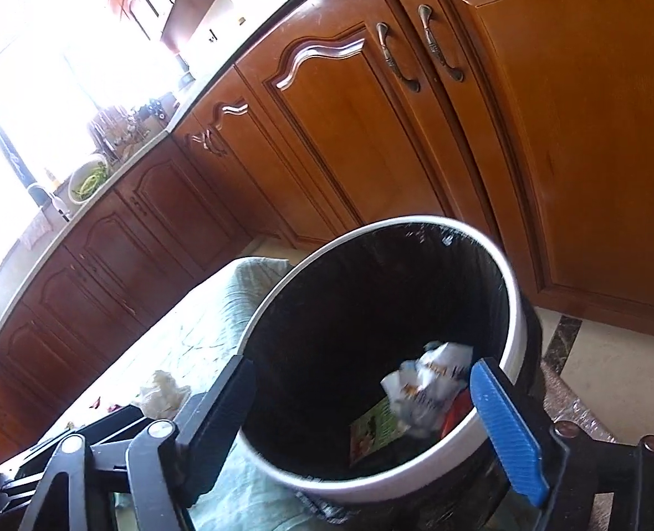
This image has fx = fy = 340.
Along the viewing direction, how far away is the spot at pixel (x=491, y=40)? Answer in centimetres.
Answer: 30.1 centimetres
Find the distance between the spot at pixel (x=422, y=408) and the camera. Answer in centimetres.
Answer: 20.9 centimetres
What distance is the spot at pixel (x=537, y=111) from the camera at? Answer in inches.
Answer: 12.9 inches
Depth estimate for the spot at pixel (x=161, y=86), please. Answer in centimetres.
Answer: 161.4 centimetres
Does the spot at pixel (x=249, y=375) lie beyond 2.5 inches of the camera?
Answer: yep
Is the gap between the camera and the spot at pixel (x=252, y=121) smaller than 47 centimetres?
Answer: nope
